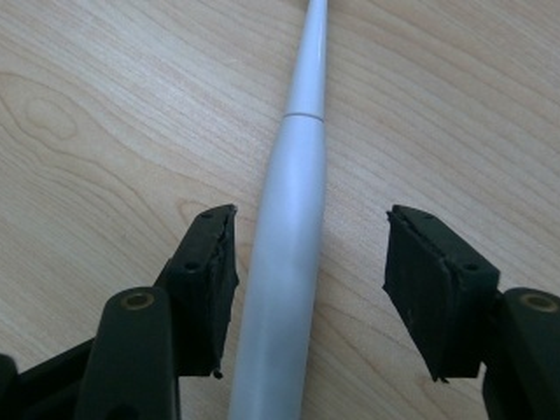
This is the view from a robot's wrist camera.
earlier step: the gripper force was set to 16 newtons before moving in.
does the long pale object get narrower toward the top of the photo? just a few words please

yes, it tapers

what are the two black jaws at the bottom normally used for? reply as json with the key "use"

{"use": "gripping and picking up objects"}

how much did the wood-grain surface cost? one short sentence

i can't tell its price from a photo.

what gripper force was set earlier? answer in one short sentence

the gripper force was set to 16 newtons.

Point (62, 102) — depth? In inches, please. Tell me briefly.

From the lens, point (62, 102) is about 6 in away.

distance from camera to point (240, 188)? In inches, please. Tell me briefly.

The picture puts point (240, 188) at a depth of 6 in.

